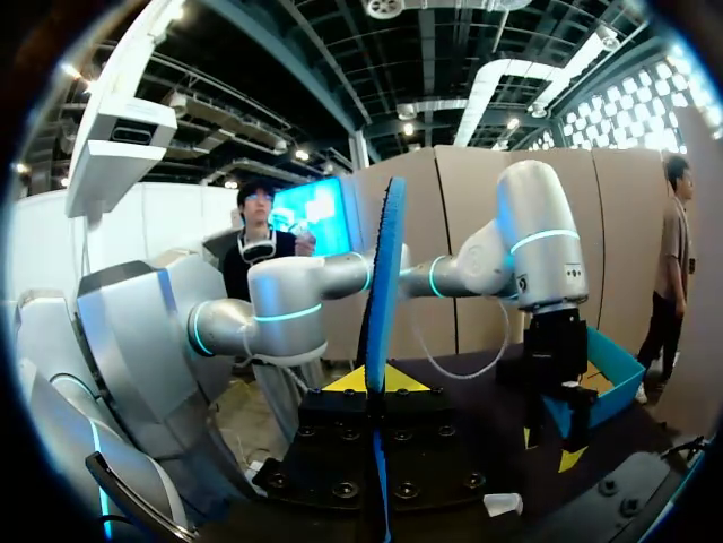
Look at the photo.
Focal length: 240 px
[request] Find the depth of the spot at <568, 213>. I need it in cm. Roughly is fine.
[reply] Around 21 cm.
[request] Find the depth of the spot at <244, 113>. I need it in cm. Roughly is fine.
[reply] Around 330 cm.
[request] Find the depth of the spot at <226, 403>. I need it in cm. Roughly is fine.
[reply] Around 187 cm.
[request] Find the depth of the spot at <427, 78>. I need it in cm. Roughly is fine.
[reply] Around 337 cm.
[request] Find the depth of the spot at <451, 104>. I need it in cm. Roughly is fine.
[reply] Around 401 cm.
[request] Find the depth of the spot at <415, 255>. I need it in cm. Roughly is fine.
[reply] Around 172 cm.
